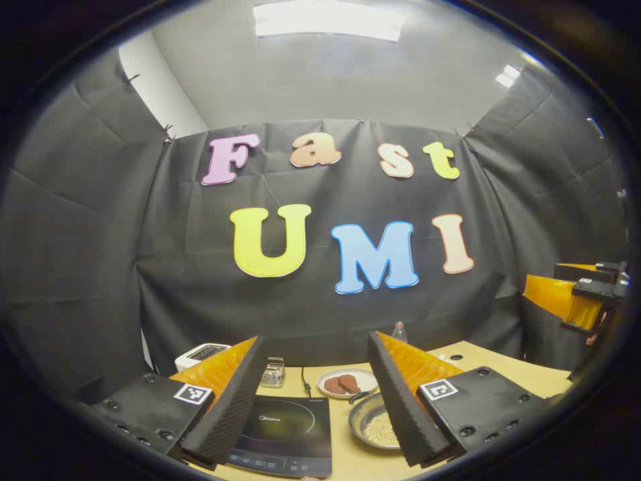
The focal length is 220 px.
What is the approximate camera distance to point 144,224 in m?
0.802

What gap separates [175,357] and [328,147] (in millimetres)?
1460

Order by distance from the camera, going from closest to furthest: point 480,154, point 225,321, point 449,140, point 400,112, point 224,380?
1. point 224,380
2. point 225,321
3. point 480,154
4. point 449,140
5. point 400,112

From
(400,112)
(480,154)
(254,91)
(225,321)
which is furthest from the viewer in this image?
(400,112)

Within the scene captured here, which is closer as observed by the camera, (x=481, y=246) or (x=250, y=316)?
(x=250, y=316)

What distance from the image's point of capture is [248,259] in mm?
839

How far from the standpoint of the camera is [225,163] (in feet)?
3.261

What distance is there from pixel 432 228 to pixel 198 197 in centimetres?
115.7

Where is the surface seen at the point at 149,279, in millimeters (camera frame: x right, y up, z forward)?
(-792, -204, 744)

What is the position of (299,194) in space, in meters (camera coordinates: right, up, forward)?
(-0.095, 0.239, 0.956)

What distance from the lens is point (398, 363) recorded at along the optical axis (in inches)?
3.76

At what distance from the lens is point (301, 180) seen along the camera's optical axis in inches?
38.71

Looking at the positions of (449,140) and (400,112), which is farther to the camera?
(400,112)

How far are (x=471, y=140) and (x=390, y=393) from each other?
5.921 feet

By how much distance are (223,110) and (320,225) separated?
102.10 inches

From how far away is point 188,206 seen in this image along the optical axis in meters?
0.885

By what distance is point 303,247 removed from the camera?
0.870 meters

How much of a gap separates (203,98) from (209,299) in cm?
278.3

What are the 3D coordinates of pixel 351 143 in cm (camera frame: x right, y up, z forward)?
(18.3, 63.3, 110.2)

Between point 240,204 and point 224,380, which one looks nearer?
point 224,380

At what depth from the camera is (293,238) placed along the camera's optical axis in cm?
87.8

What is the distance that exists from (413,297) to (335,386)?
532 millimetres

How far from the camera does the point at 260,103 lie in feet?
6.911
